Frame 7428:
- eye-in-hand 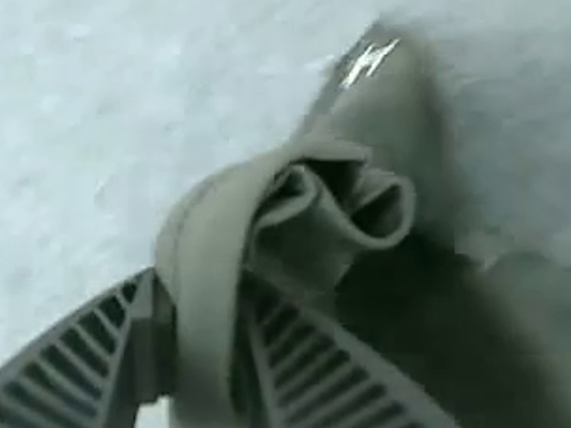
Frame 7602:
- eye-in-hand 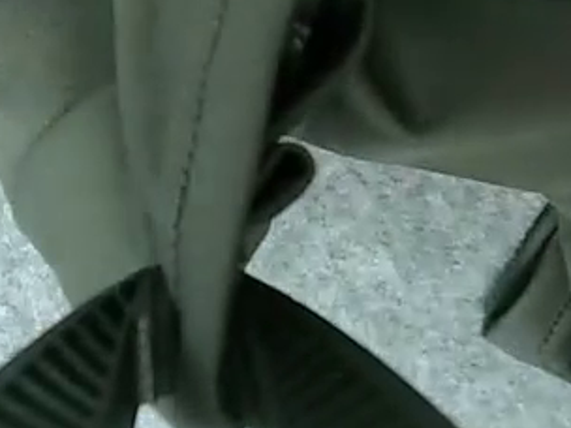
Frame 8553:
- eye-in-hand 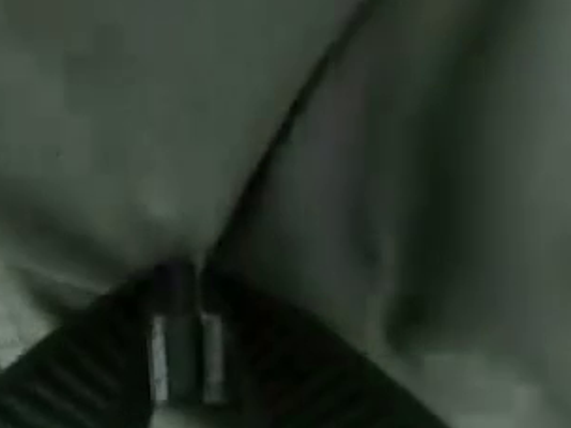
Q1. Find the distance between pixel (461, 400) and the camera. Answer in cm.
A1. 12.7

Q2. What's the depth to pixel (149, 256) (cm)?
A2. 11.9

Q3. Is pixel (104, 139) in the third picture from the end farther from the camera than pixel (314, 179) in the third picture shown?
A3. Yes.

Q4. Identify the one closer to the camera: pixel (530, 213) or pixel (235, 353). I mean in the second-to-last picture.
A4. pixel (235, 353)

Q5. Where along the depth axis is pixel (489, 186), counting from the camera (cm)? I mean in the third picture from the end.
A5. 36.7

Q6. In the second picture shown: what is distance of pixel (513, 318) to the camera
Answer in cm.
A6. 23.2

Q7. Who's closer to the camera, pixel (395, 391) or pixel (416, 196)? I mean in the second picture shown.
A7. pixel (395, 391)

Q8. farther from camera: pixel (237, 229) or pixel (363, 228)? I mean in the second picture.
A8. pixel (363, 228)

